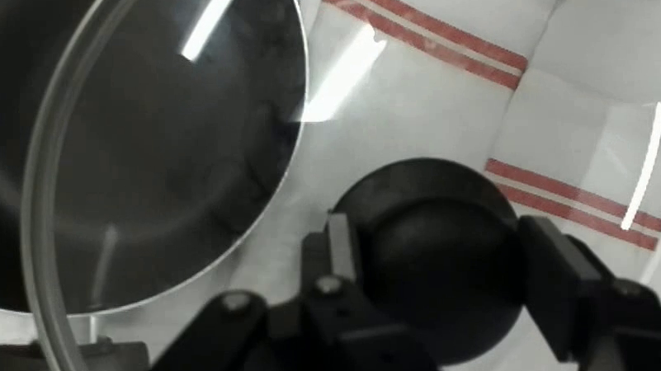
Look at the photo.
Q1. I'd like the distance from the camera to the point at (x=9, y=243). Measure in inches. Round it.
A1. approx. 15 inches

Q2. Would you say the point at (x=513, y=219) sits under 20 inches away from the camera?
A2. yes

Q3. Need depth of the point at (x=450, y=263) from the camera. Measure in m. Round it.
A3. approx. 0.15 metres

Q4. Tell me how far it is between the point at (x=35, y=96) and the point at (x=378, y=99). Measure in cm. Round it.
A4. approx. 23 centimetres

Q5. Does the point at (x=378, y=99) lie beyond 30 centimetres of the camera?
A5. yes

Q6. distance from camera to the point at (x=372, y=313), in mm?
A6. approx. 117 millimetres

